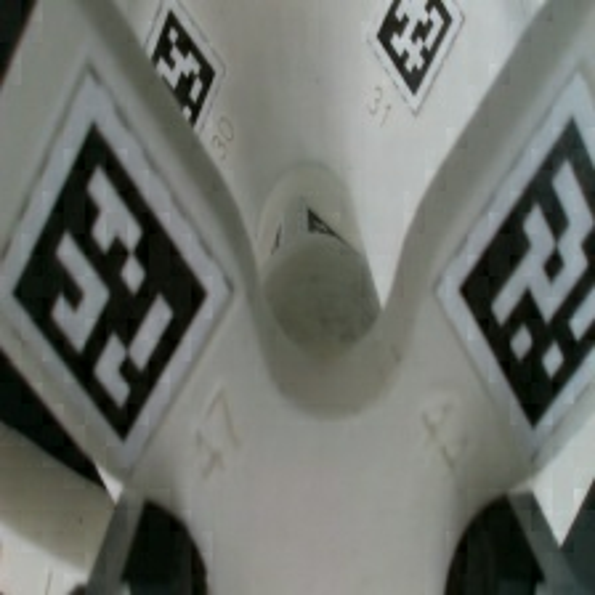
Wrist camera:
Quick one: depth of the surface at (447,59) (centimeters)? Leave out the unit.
15.9
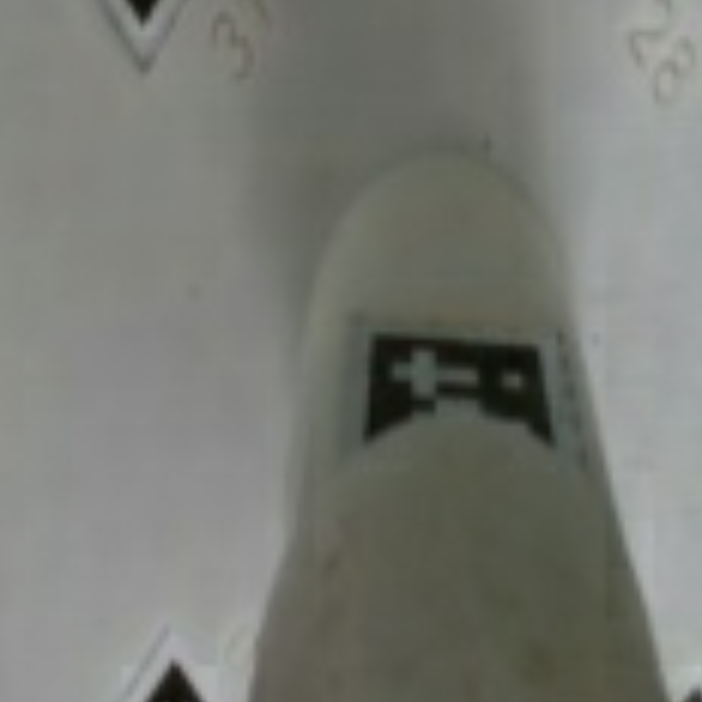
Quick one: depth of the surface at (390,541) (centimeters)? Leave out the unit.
8.2
